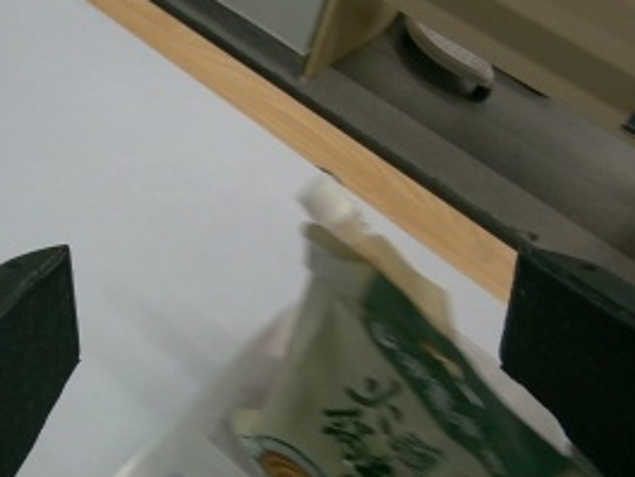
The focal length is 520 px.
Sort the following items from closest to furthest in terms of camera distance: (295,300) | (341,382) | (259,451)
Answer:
(341,382) → (259,451) → (295,300)

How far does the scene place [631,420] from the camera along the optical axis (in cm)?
7.7

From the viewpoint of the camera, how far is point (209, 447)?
0.920ft

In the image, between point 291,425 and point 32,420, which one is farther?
point 291,425

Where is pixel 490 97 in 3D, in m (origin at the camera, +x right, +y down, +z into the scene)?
(0.603, -0.504, 1.953)

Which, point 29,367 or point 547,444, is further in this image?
point 547,444

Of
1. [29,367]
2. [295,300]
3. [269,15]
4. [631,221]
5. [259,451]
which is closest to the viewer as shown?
[29,367]

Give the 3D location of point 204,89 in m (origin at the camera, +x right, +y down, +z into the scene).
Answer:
(-0.106, -0.139, 0.478)

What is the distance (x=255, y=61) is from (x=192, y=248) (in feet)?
4.594

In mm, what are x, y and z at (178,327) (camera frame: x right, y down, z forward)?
(-88, 56, 322)

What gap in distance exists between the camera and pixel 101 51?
0.466m

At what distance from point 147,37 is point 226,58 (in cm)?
8.7

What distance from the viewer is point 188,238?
1.203 feet

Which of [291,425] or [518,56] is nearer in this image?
[291,425]

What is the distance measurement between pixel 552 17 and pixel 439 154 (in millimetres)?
476

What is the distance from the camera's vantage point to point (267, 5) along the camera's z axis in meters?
1.567

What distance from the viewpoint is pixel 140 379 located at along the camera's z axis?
29.3 centimetres

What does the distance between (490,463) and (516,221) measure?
4.817 feet

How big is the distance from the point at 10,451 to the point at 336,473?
0.582 ft

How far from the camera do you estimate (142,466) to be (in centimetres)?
23.4

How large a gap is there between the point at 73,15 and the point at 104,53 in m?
0.068

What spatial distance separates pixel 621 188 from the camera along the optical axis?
185.3 centimetres

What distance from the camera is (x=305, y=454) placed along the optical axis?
0.229 meters
